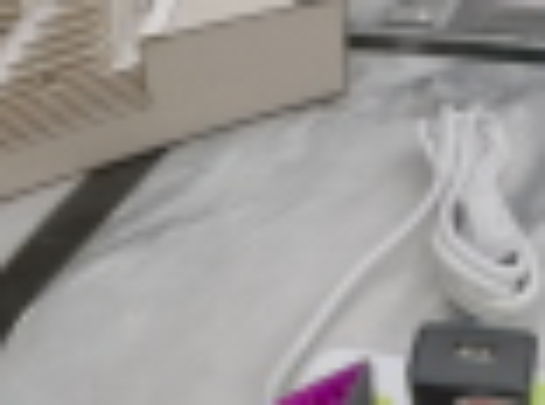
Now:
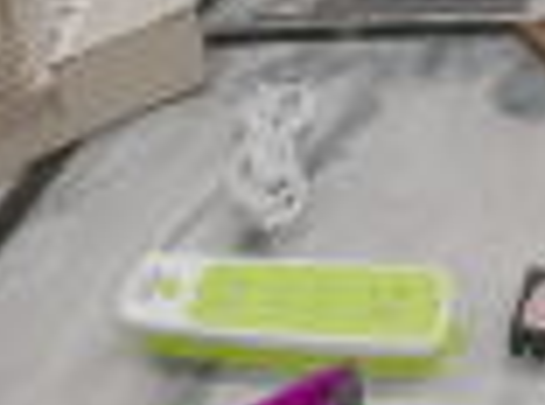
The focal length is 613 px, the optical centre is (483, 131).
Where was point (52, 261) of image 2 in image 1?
[133, 325]
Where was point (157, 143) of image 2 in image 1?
[281, 164]
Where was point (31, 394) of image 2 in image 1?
out of view
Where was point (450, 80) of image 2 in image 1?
out of view
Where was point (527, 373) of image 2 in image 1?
out of view
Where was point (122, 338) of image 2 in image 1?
out of view
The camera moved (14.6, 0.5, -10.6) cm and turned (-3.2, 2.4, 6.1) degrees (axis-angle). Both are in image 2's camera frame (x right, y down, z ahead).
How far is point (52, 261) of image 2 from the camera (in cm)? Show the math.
In image 1: (133, 325)
Lens distortion: too large to triangulate
Estimated depth ~ 36.9 cm
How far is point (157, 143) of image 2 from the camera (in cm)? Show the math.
In image 1: (281, 164)
Lens distortion: too large to triangulate
Estimated depth ~ 50.6 cm
